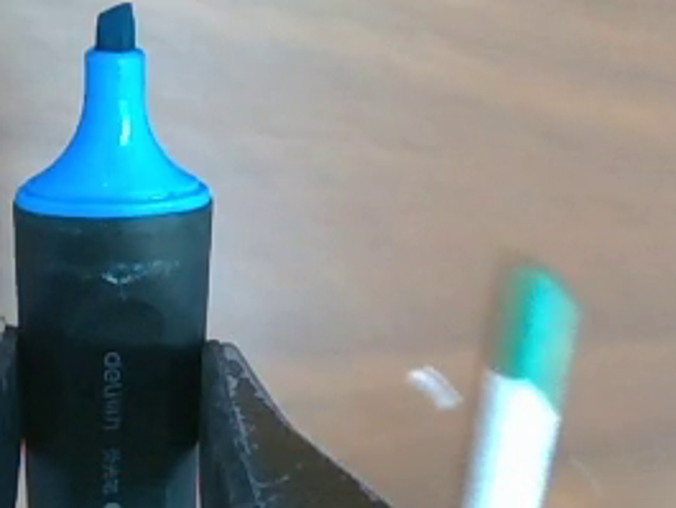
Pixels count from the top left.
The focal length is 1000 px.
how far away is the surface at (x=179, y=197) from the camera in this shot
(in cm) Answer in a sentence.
The surface at (x=179, y=197) sits 13.1 centimeters from the camera.
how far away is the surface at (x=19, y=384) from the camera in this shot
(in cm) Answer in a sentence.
The surface at (x=19, y=384) sits 13.0 centimeters from the camera.
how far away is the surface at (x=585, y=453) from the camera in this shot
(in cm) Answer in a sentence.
The surface at (x=585, y=453) sits 31.0 centimeters from the camera.
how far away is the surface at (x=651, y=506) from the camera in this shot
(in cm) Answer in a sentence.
The surface at (x=651, y=506) sits 33.1 centimeters from the camera.
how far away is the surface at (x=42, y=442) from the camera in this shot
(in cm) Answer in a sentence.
The surface at (x=42, y=442) sits 13.8 centimeters from the camera.
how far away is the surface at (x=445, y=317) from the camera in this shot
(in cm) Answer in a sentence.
The surface at (x=445, y=317) sits 27.0 centimeters from the camera.
